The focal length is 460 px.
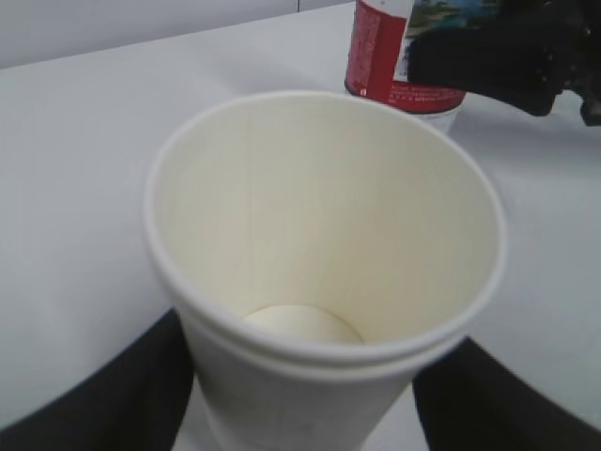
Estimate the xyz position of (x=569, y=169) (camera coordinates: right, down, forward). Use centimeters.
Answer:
(17.0, -2.6, 29.5)

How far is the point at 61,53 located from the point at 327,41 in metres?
0.231

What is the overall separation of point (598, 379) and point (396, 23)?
17.9cm

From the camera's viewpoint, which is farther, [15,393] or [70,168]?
[70,168]

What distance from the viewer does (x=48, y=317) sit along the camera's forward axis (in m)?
0.179

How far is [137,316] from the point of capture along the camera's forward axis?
0.598 feet

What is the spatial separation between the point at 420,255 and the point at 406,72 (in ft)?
0.484

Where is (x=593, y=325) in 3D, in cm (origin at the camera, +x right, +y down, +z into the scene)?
(12.4, 4.9, 19.8)

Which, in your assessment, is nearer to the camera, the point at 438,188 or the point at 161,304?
the point at 438,188

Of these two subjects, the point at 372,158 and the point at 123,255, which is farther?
the point at 123,255

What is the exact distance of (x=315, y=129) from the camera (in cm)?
11.7

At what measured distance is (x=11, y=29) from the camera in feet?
1.162

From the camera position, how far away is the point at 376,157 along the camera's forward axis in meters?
0.120

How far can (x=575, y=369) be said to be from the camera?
0.591 feet

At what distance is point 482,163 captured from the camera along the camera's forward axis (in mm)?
294

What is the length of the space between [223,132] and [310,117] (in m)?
0.023

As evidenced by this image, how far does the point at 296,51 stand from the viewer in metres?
0.416

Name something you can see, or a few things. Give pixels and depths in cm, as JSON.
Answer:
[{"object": "cup", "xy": [318, 225], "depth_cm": 14.0}]
